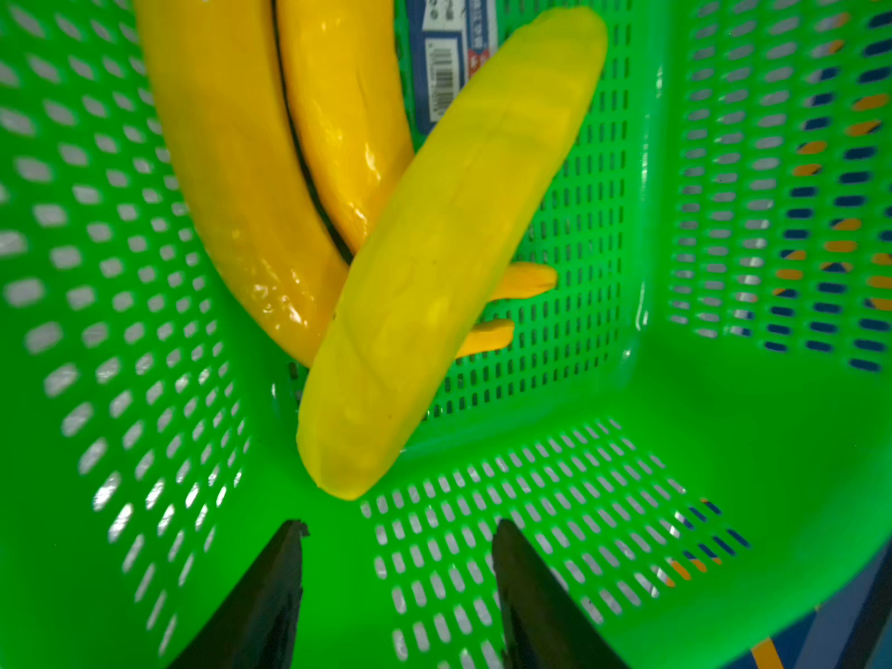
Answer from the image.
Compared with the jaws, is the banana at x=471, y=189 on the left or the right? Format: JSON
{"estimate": "right"}
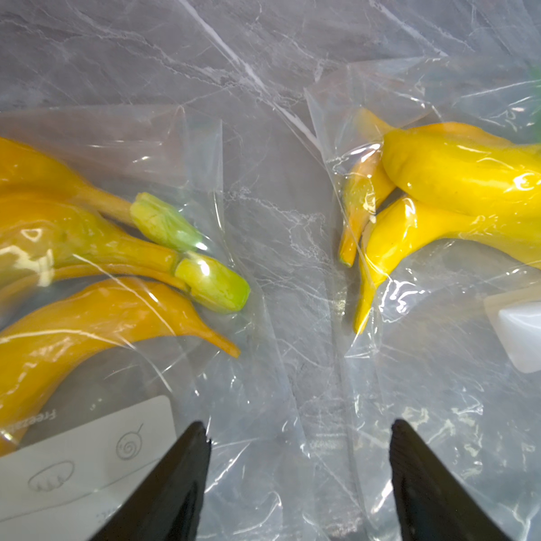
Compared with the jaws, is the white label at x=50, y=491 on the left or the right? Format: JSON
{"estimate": "left"}
